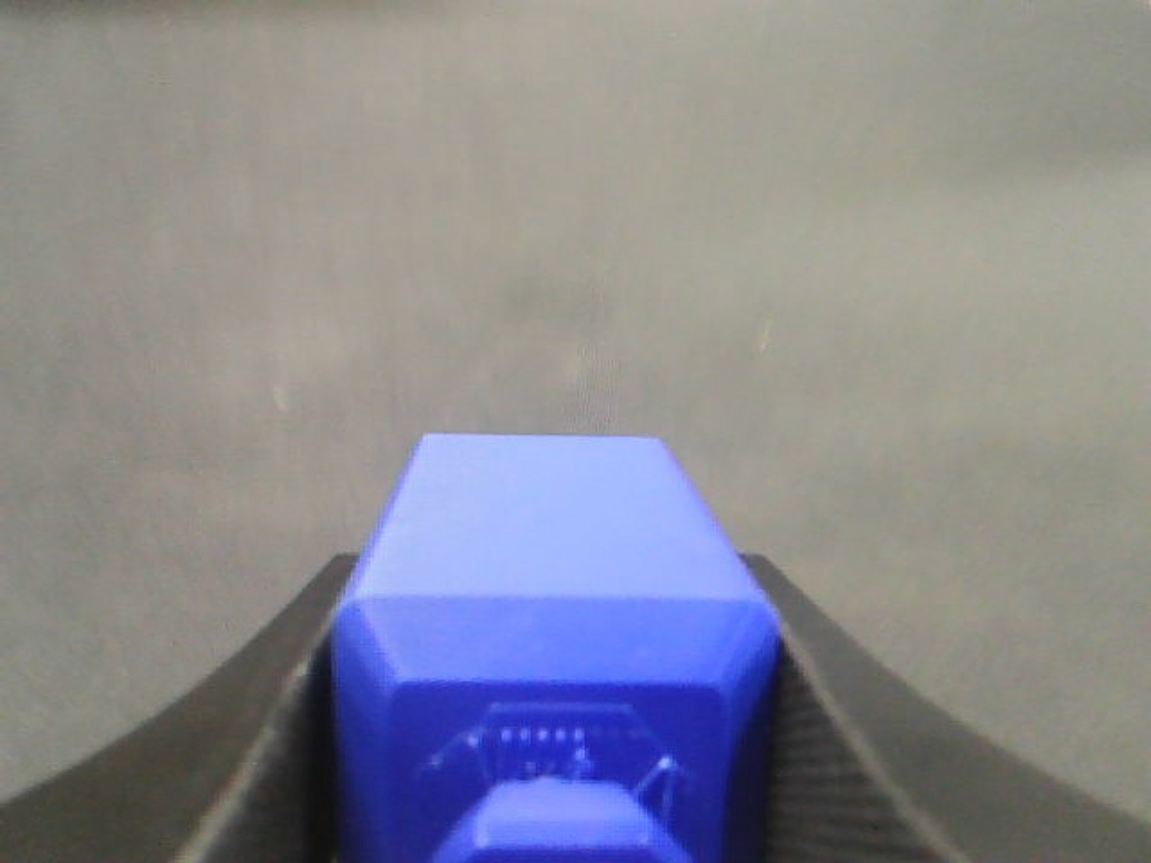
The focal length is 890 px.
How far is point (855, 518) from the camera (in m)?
0.43
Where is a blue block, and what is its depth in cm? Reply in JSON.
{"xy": [558, 637], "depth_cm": 9.0}
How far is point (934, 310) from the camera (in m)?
0.55
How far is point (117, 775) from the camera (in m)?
0.07
